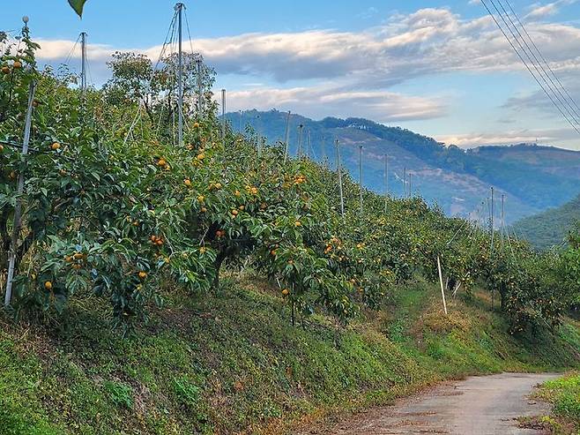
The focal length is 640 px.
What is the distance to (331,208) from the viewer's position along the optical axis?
14.9 meters

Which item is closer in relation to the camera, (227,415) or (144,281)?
(144,281)

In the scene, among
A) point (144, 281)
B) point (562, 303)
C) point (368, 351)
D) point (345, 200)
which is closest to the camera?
point (144, 281)

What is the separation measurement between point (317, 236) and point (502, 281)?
1852cm

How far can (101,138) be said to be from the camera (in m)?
7.49

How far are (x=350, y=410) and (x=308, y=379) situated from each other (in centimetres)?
90

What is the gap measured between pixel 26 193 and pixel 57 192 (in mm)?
333

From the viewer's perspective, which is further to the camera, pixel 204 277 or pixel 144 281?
pixel 204 277

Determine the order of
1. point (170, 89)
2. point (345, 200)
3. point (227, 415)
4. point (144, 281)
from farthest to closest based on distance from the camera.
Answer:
point (345, 200) → point (170, 89) → point (227, 415) → point (144, 281)

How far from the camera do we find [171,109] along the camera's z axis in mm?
22016

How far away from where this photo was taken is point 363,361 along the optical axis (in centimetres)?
1412

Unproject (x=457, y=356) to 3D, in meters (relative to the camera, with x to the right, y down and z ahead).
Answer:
(5.48, 4.54, 20.89)

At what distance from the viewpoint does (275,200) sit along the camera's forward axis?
34.1 feet

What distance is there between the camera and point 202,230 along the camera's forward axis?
9.91 meters

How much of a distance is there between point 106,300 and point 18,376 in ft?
9.13

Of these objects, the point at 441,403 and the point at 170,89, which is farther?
the point at 170,89

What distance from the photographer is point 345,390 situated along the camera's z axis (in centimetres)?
1200

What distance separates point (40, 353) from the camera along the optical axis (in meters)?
6.52

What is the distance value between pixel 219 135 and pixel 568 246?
15.2m

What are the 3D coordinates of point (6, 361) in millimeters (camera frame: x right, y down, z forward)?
(-2665, 1351, 5984)

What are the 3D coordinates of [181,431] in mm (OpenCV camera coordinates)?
(-1260, 2480, 7367)

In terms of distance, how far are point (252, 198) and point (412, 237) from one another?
1565 cm

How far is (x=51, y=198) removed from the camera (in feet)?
22.8
